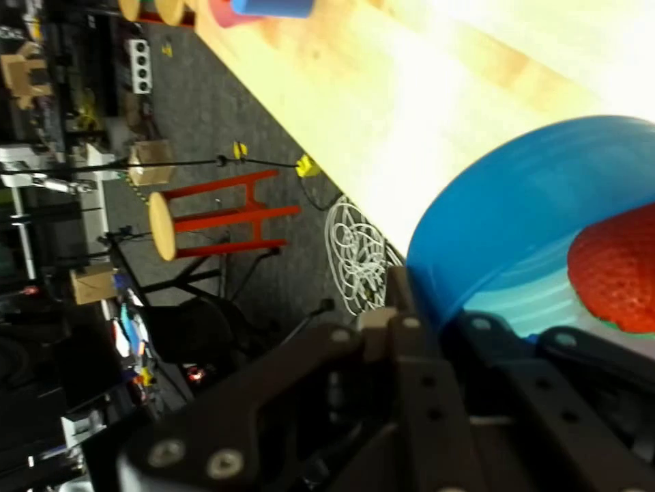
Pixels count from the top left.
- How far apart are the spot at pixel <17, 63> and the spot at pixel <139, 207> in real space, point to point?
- 161.3 centimeters
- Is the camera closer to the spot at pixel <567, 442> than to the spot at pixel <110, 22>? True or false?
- true
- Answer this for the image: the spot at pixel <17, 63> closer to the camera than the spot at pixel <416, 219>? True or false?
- false
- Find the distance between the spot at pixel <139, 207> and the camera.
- 508.7 centimeters
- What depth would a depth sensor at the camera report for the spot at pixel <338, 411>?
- 12.2 centimeters
